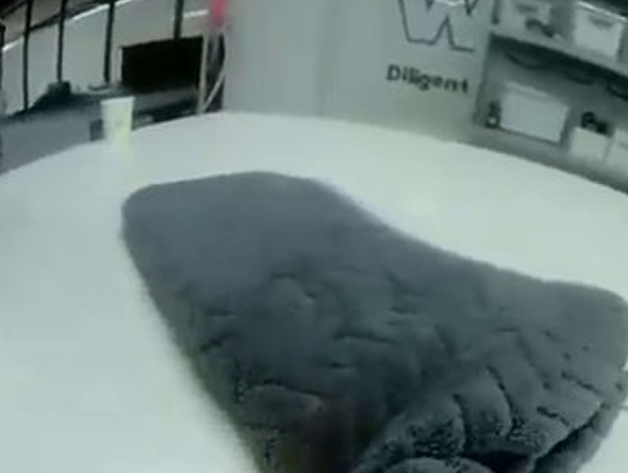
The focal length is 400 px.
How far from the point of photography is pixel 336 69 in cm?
253.8

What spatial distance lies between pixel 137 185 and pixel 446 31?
2431 mm

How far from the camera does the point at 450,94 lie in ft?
7.820

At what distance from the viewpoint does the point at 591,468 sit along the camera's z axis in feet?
0.404

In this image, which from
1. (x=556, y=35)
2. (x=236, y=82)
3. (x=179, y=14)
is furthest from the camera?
(x=179, y=14)

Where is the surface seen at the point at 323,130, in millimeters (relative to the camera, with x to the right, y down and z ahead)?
(17, -241, 885)

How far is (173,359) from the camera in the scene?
183 millimetres

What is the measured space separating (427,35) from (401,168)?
2.173 metres

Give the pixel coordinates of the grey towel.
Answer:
[378, 339]

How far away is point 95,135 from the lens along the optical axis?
6.433 ft

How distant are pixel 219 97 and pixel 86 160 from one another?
2270 mm

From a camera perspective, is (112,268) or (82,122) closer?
(112,268)

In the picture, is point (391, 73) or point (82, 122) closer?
point (82, 122)

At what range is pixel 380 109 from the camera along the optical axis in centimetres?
257.5

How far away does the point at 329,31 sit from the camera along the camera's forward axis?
7.843ft

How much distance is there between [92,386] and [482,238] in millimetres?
340

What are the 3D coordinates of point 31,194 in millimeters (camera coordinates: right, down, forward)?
(-374, -73, 433)

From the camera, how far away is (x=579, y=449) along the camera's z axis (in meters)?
0.102
